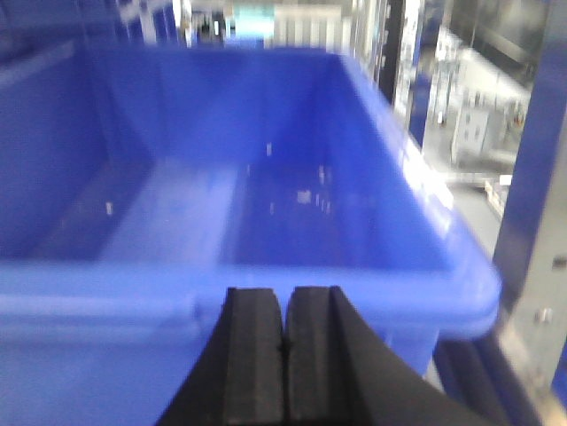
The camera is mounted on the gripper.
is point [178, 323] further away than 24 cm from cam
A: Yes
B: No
B: No
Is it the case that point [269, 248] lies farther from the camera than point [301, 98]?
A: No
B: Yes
A: No
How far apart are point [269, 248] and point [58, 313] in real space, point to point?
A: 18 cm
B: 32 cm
B: 32 cm
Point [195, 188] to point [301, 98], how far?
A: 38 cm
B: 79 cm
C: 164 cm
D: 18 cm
D: 18 cm
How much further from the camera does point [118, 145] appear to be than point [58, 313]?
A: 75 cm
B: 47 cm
B: 47 cm
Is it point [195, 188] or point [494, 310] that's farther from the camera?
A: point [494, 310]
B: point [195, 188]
B: point [195, 188]
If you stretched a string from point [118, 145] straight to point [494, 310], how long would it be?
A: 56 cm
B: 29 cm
A: 56 cm
